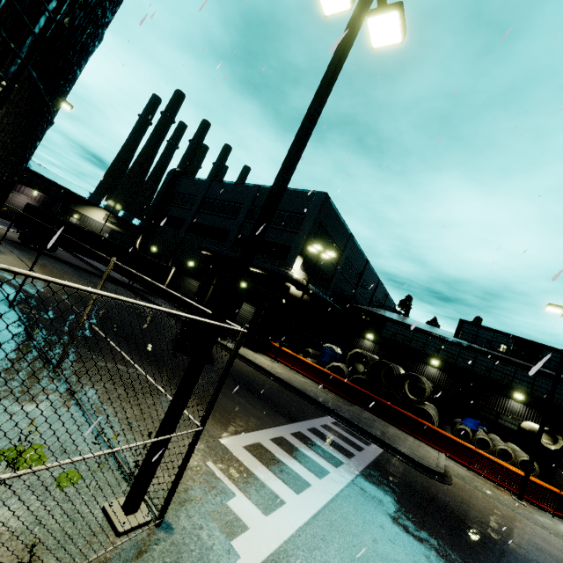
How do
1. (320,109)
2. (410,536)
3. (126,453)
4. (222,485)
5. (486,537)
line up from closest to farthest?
(320,109) → (126,453) → (222,485) → (410,536) → (486,537)

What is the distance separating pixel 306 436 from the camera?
34.0ft

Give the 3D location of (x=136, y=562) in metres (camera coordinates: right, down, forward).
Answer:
(-1.81, 3.51, 3.51)

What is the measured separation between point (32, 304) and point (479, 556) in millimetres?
16985

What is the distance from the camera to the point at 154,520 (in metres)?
4.20

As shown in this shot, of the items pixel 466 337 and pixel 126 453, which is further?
pixel 466 337

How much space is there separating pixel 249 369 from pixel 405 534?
11001 mm

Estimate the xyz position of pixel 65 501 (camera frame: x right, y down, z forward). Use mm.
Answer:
(-2974, 3035, 3877)

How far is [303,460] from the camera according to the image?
8.42m

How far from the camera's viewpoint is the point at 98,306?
1589 centimetres

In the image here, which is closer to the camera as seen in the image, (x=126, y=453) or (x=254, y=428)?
(x=126, y=453)

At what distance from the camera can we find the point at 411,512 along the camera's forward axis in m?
8.16

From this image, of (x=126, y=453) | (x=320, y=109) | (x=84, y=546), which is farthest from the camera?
(x=126, y=453)

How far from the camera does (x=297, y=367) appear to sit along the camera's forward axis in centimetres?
2183

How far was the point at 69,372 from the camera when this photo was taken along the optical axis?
726 centimetres

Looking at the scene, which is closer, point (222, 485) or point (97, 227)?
point (222, 485)

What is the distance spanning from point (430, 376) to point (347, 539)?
74.4 feet

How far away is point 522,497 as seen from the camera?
13.6 metres

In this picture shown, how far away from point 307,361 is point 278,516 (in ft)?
52.9

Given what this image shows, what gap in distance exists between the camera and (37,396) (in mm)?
5797

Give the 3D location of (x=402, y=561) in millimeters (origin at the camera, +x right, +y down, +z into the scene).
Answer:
(2533, 5867, 5895)

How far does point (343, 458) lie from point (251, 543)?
20.0 feet

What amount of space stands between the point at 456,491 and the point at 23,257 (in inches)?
1154
